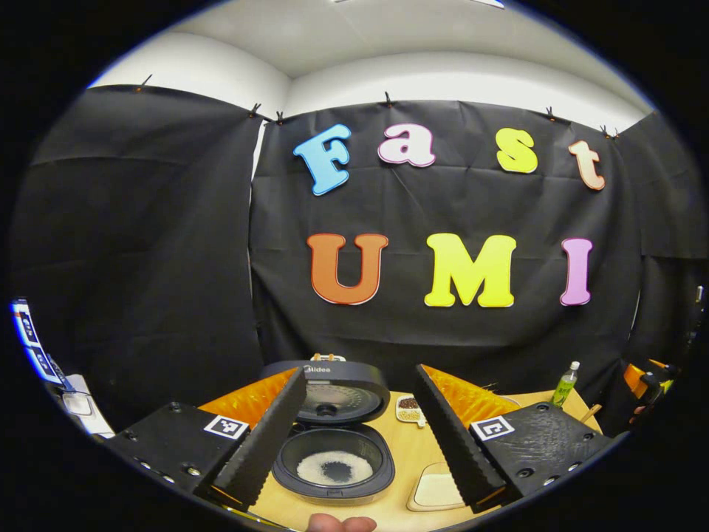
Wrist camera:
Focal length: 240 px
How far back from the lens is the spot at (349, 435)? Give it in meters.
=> 0.360
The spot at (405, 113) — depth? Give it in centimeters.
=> 77.2
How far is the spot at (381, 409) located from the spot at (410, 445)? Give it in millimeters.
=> 252
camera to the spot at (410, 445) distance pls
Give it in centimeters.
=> 40.8
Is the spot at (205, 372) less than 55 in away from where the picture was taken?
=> yes
